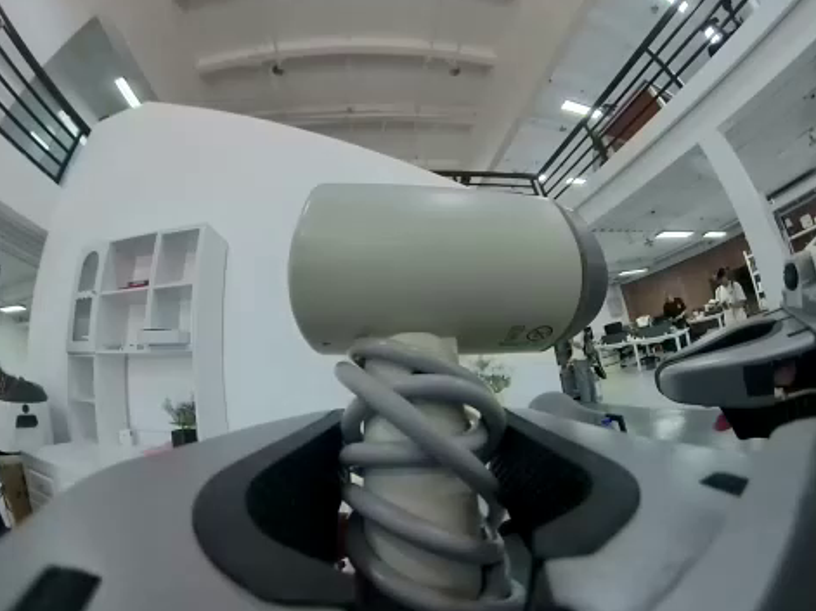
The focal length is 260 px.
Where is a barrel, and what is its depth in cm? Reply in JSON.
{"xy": [447, 267], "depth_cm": 9.9}
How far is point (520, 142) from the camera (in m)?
4.91
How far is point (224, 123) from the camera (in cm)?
150.0
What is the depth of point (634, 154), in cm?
234.3
